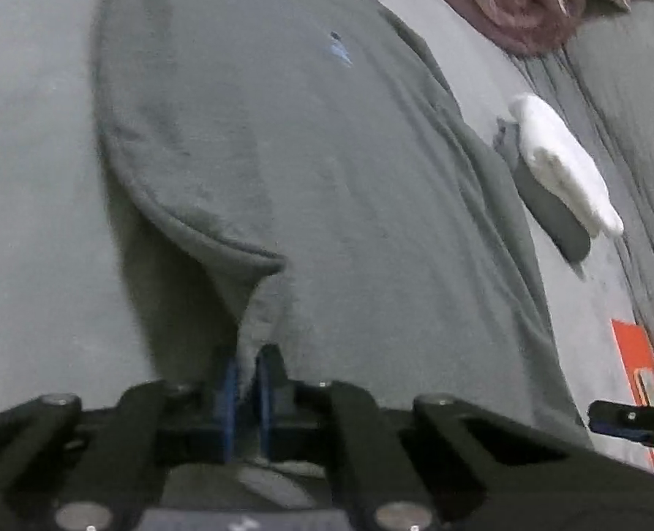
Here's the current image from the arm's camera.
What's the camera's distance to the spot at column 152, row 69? 10.5 inches.
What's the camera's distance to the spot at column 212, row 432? 3.7 inches.
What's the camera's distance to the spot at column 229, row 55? 12.8 inches.
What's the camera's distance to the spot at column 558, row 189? 25.6 inches.
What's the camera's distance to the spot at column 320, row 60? 16.6 inches.
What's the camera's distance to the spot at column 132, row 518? 2.4 inches.
